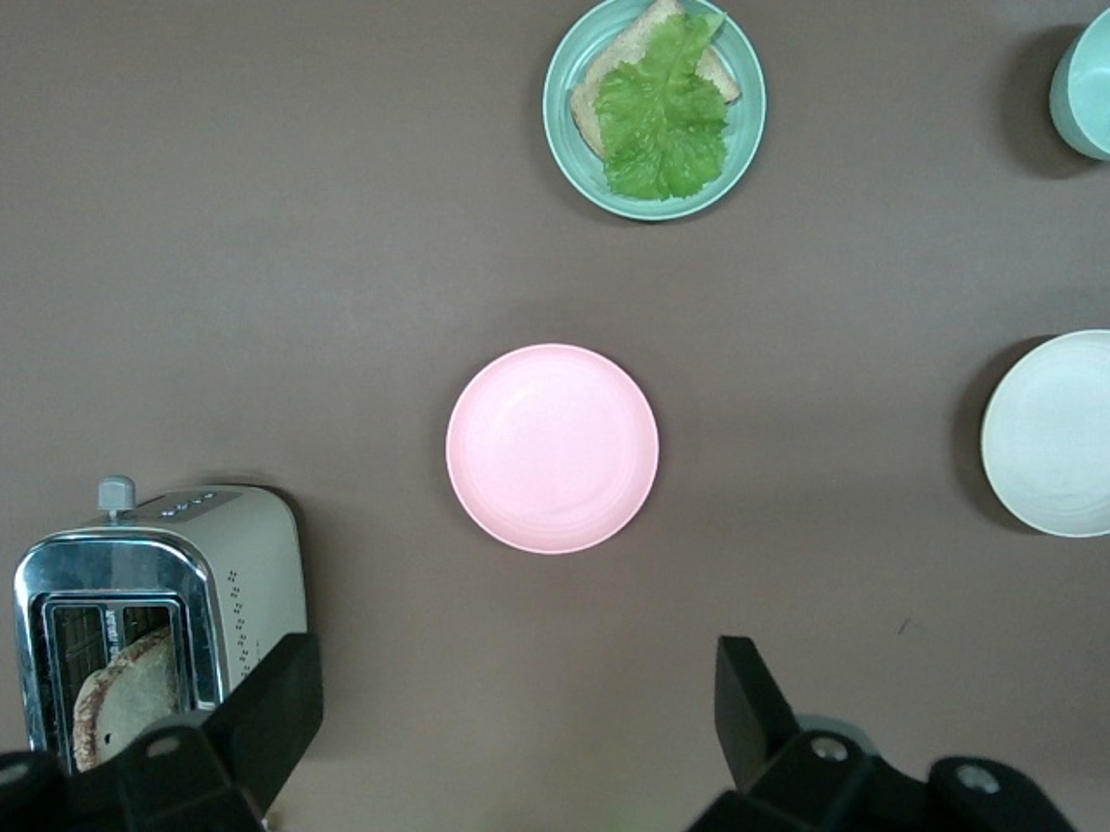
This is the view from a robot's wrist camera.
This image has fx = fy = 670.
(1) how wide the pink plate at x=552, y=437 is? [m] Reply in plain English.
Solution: In reality, the pink plate at x=552, y=437 is 0.200 metres wide.
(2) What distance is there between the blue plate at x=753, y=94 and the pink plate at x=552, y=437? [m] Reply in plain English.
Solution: From the blue plate at x=753, y=94 to the pink plate at x=552, y=437 it is 0.363 metres.
